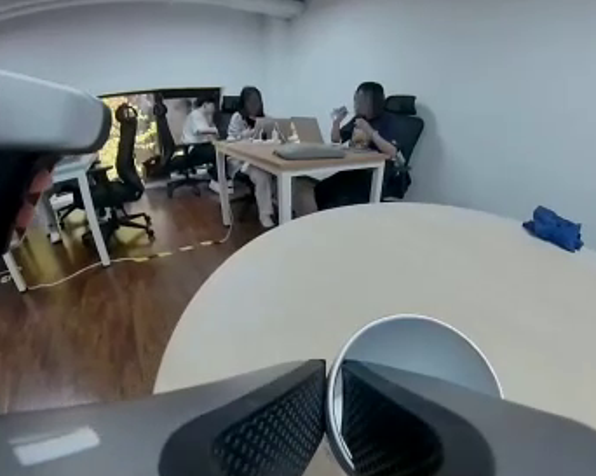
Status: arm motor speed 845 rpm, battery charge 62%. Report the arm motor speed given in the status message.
The arm motor speed is 845 rpm.
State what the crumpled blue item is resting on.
The pale round-edged table
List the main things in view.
There is a pale round-edged table, a crumpled blue item, a round white-rimmed object at the gripper, a wooden-topped desk with laptops, black office chairs and three seated people.
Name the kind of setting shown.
An office with a wooden floor
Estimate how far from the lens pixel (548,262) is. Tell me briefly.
Approximately 15.3 inches.
